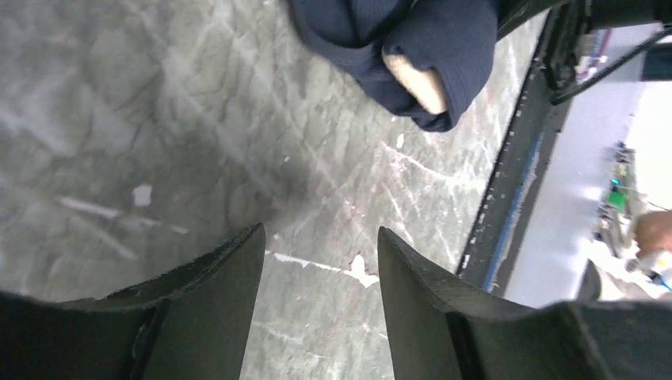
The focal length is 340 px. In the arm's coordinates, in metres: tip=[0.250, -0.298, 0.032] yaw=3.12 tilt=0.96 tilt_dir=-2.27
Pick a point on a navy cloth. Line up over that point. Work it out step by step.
Navy cloth: pixel (441, 32)
Going straight down, the gripper lands at: (292, 221)
Error right in the picture ≈ 0.043 m
Error up in the picture ≈ 0.084 m
Picture right, in the arm's axes = (cos(yaw), sin(yaw)) = (cos(3.12), sin(3.12)) = (-1.000, 0.022)
Picture up, in the arm's axes = (-sin(yaw), cos(yaw)) = (-0.022, -1.000)
Move = error right · picture right + error up · picture up = 0.043 · (-1.000, 0.022) + 0.084 · (-0.022, -1.000) = (-0.045, -0.083) m
Goal = tip + move = (0.250, -0.298) + (-0.045, -0.083) = (0.205, -0.381) m
Distance to move = √((-0.045)² + (-0.083)²) = 0.094 m
Already lined up (within 0.02 m)? 0.094 ≥ 0.02, so no
